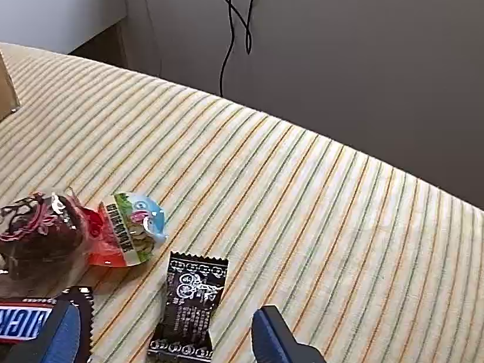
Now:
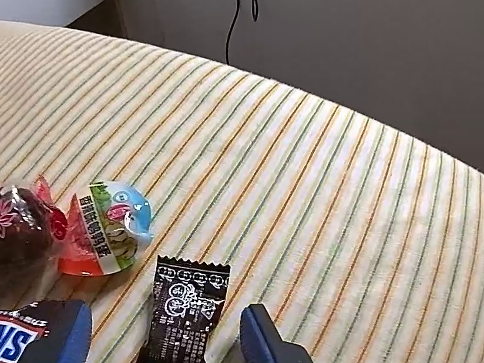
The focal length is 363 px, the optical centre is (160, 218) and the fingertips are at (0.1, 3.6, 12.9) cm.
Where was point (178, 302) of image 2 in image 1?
[187, 287]
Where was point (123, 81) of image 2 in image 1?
[135, 110]
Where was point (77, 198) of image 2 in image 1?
[104, 205]
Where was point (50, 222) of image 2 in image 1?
[86, 223]
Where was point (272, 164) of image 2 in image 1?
[262, 183]
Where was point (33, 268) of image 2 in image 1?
[64, 263]
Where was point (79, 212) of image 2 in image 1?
[106, 216]
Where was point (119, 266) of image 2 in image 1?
[139, 260]
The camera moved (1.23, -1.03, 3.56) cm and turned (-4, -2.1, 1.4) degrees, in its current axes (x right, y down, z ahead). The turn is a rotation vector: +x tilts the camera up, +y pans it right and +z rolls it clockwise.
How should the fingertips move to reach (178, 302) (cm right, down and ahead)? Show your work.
Same point in image 1: (187, 287)
Lens distortion: small
Without the rotation = (187, 287) rotated by (4, 2.1, -1.4) degrees = (201, 260)
Disparity in y = 260 - 302 = -42 px
Pixels from centre = 260 - 218 = 42 px
Depth = (focal length × move down - pixels from centre × move ahead) / disparity = (363 × (-1.03) - 42 × 3.56) / (-42) = (-373.89 - 149.52) / (-42) = -523.41 / (-42) = 12.5 cm
Right of the camera = (x - centre x) × depth / focal length = (178 - 160) × 12.5 / 363 = 0.6 cm
Down from the camera = (y - centre y) × depth / focal length = (302 - 218) × 12.5 / 363 = 2.9 cm
From the fingertips = (right, down, depth) - fingertips = (0.6, 2.9, 12.5) - (0.1, 3.6, 12.9) = (0.5, -0.7, -0.4) cm
Between the fingers? yes
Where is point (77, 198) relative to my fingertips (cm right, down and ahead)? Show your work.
Same point in image 1: (104, 205)
Lens distortion: small
Without the rotation = (104, 205) rotated by (4, 2.1, -1.4) degrees = (117, 181)
Disparity in x = 117 - 77 = 40 px
Pixels from centre = 117 - 160 = -43 px
Depth = (focal length × move right - pixels from centre × move ahead) / disparity = (363 × 1.23 - (-43) × 3.56) / 40 = (446.49 - (-153.08)) / 40 = 599.57 / 40 = 15.0 cm
Right of the camera = (x - centre x) × depth / focal length = (77 - 160) × 15.0 / 363 = -3.4 cm
Down from the camera = (y - centre y) × depth / focal length = (198 - 218) × 15.0 / 363 = -0.8 cm
From the fingertips = (right, down, depth) - fingertips = (-3.4, -0.8, 15.0) - (0.1, 3.6, 12.9) = (-3.5, -4.4, 2.1) cm
Between the fingers? no
